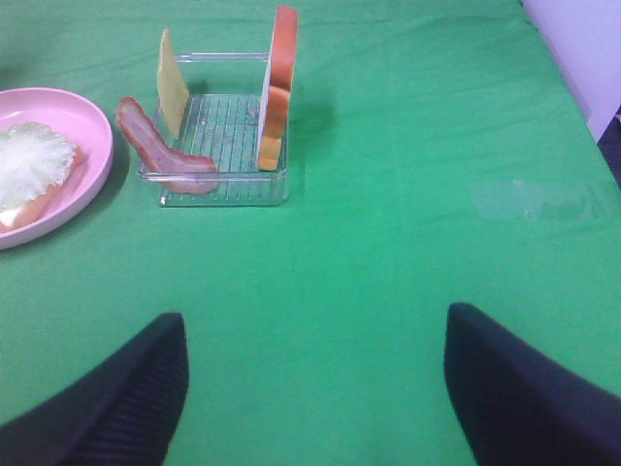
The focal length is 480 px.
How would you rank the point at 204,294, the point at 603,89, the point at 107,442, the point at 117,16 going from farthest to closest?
1. the point at 117,16
2. the point at 603,89
3. the point at 204,294
4. the point at 107,442

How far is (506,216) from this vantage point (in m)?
0.46

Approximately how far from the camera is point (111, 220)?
0.45m

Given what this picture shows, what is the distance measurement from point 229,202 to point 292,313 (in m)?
0.13

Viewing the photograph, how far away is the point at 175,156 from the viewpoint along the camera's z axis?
45.4cm

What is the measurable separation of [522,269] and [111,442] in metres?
0.41

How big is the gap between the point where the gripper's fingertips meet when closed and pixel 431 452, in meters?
0.26

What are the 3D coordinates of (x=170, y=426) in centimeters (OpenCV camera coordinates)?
(-3.0, 4.6, 10.6)

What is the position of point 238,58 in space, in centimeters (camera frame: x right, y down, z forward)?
(-8.3, -18.1, 56.1)

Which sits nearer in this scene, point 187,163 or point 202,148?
point 187,163

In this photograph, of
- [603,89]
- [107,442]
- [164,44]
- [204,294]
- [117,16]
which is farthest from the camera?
[117,16]

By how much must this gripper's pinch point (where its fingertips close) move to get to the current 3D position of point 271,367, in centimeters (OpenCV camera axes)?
(-3.0, 8.2, 24.4)

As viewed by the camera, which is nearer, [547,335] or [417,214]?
[547,335]

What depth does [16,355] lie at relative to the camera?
1.213 feet

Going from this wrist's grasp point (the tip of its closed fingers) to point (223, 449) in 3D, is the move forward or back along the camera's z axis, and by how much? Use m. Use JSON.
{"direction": "forward", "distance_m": 0.208}

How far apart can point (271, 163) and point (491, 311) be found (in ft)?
0.79

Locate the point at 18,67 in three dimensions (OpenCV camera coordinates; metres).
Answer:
(-0.360, -0.183, 0.604)

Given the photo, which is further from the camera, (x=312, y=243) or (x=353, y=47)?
(x=353, y=47)

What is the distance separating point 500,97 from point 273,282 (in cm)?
35.7

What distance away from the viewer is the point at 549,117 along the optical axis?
54.9 centimetres

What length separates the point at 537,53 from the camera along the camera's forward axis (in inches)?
24.76

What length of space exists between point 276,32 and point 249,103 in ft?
0.52

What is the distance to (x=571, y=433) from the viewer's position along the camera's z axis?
0.07m

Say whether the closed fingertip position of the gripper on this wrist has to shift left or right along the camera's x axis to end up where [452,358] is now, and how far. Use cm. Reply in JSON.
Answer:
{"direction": "right", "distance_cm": 3.3}

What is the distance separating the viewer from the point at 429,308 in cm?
39.6

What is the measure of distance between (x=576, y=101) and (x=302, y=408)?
498 millimetres

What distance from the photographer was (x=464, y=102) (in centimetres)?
56.6
